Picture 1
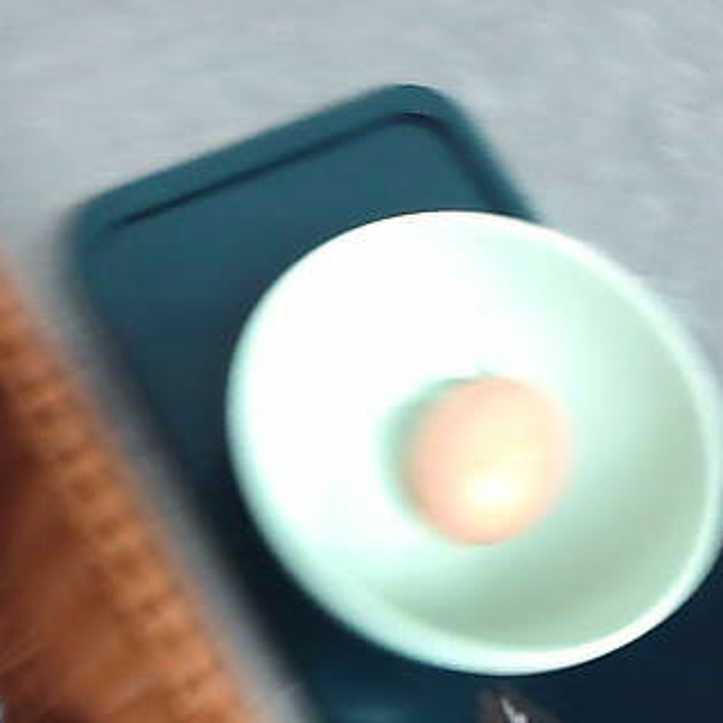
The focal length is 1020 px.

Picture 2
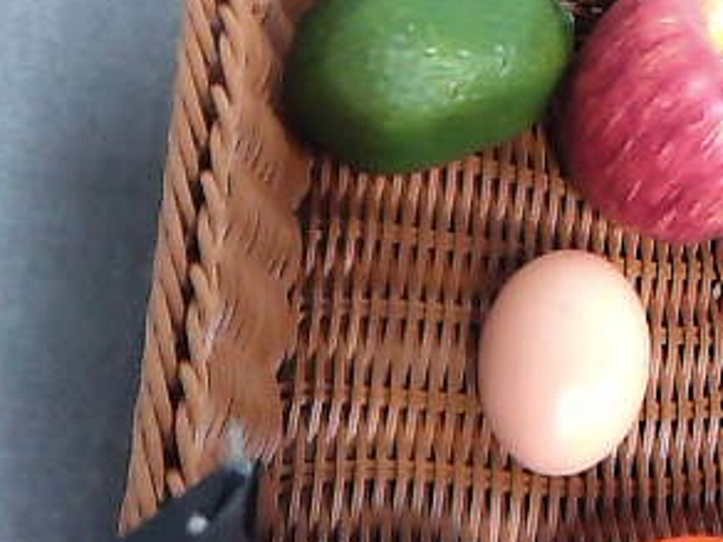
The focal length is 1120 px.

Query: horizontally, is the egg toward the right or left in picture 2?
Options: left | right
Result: right
